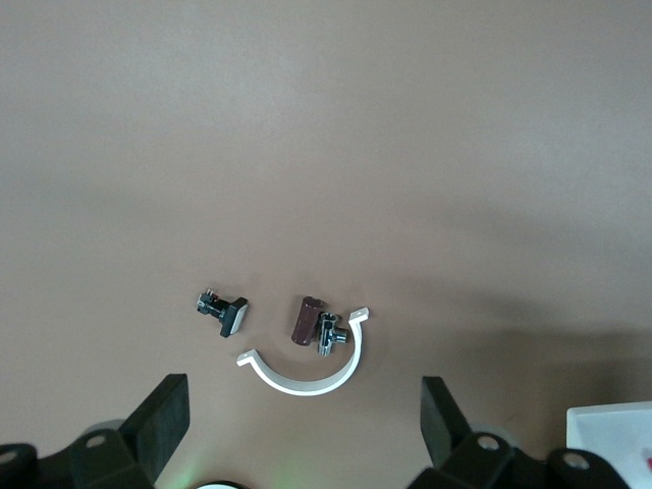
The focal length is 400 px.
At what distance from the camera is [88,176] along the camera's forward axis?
52.2cm

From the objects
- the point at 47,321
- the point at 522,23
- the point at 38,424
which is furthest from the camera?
the point at 38,424

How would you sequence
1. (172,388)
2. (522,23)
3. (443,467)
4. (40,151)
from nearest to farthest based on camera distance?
(443,467) → (172,388) → (522,23) → (40,151)

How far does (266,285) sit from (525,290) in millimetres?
345

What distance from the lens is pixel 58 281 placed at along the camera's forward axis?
1.861 ft

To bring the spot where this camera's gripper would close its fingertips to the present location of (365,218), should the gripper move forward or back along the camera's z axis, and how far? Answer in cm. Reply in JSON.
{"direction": "forward", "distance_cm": 34.4}

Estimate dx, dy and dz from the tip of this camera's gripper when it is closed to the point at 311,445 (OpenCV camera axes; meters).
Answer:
(-0.017, 0.242, 0.443)

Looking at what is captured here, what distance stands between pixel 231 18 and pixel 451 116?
11.13 inches

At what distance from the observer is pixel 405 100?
0.467 m

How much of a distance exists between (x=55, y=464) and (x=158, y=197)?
1.517 feet

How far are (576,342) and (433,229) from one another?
9.95 inches

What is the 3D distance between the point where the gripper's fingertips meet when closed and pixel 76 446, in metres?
0.083

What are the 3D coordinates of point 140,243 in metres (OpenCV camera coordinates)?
(-0.261, -0.007, 0.542)

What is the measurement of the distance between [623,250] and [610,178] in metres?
0.094

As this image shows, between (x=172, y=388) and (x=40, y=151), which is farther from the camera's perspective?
(x=40, y=151)

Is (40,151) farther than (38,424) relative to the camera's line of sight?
No

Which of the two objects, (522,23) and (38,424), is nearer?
(522,23)

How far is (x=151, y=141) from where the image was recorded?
1.651 ft

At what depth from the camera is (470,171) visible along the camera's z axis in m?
0.482

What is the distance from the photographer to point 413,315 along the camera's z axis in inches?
21.16

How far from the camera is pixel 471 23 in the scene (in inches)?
17.32

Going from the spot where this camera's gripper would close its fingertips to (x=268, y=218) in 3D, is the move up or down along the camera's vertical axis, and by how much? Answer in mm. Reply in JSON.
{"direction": "up", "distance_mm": 102}

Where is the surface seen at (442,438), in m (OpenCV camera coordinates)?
(0.035, 0.059, 0.121)

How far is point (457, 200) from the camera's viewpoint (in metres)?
0.492

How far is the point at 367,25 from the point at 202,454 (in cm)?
66.1

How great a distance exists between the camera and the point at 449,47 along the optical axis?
0.448 meters

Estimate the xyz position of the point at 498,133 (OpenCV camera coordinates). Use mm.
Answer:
(202, -137, 468)
